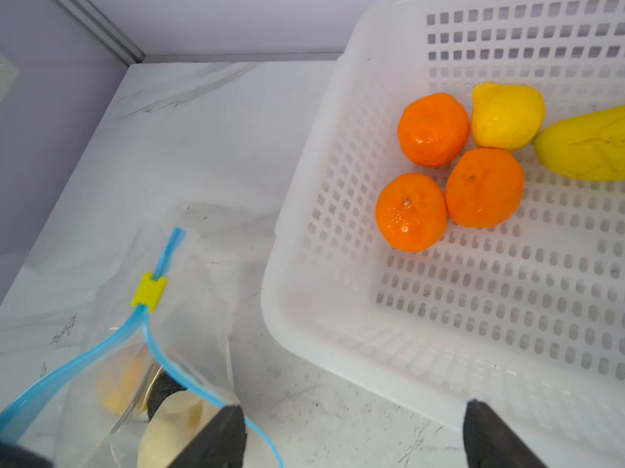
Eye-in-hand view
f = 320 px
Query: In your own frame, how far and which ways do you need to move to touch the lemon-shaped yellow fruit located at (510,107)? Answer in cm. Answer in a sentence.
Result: Travel 12.4 centimetres right, 6.4 centimetres up and 19.2 centimetres forward.
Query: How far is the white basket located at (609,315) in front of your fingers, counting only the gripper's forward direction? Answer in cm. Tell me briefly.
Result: Roughly 11.1 centimetres ahead of the tips.
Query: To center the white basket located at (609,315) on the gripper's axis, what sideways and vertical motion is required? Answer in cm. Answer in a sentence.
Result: The alignment correction needed for the white basket located at (609,315) in the gripper's own frame is 18.4 centimetres right and 5.6 centimetres down.
